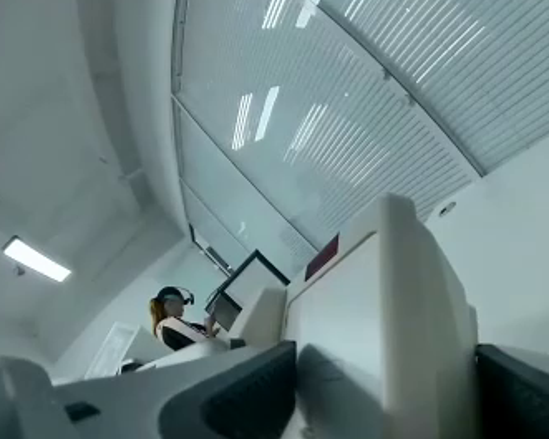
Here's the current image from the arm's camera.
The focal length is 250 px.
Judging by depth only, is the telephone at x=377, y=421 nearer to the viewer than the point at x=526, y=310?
Yes
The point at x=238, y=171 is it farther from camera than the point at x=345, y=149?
Yes
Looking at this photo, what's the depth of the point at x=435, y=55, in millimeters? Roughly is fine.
The depth is 498 millimeters.
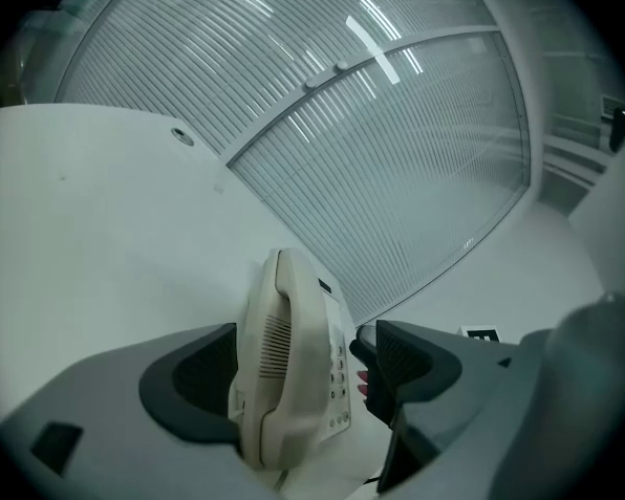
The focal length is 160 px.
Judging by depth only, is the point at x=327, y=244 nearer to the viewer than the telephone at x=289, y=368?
No
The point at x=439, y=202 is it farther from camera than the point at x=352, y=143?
Yes
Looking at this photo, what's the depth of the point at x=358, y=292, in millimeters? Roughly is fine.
The depth is 797 millimeters.
